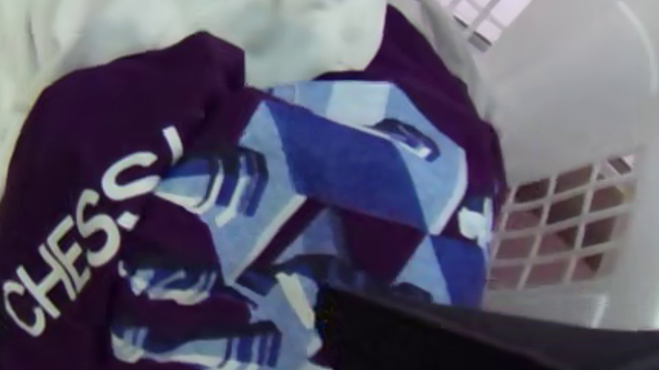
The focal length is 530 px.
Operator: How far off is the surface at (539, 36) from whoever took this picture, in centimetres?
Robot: ~33.1 centimetres
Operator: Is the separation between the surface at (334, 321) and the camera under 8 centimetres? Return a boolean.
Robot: false
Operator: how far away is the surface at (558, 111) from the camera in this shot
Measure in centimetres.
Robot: ~35.6 centimetres
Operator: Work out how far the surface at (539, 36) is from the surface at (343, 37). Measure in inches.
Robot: ~6.2 inches
